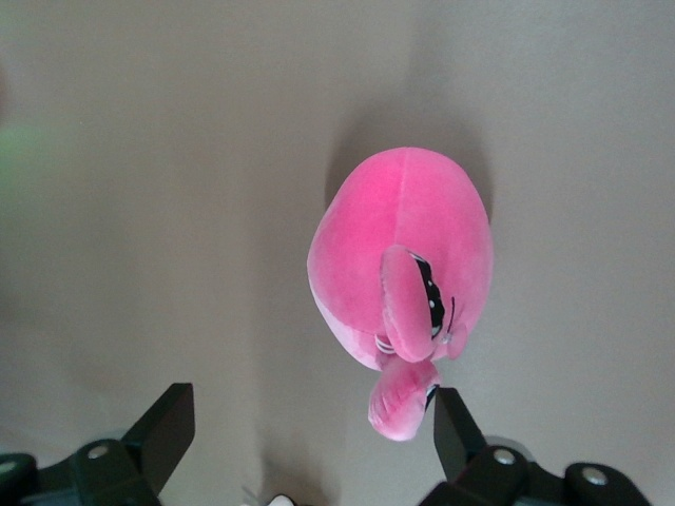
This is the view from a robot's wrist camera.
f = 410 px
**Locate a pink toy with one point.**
column 406, row 264

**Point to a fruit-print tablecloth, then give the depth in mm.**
Not in the image.

